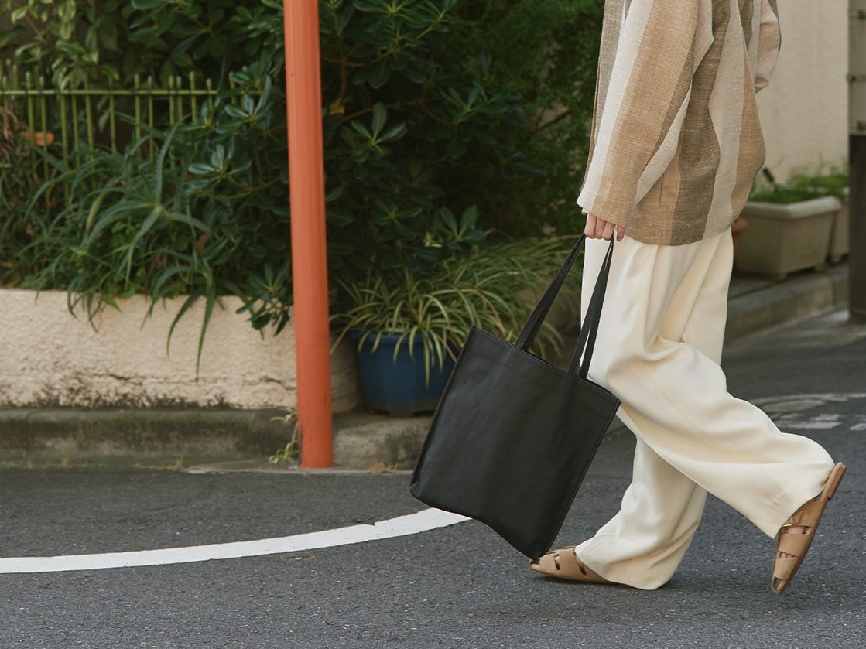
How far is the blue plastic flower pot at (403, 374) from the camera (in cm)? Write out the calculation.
Endpoints: (356, 364), (454, 364)
Physical size ≈ 30.7 cm
Size in the image = 454 - 356 = 98 px
Focal length ≈ 3440 px
Distance = focal length · physical size / size in the image = 3440 · 30.7 / 98 = 1077.6 cm
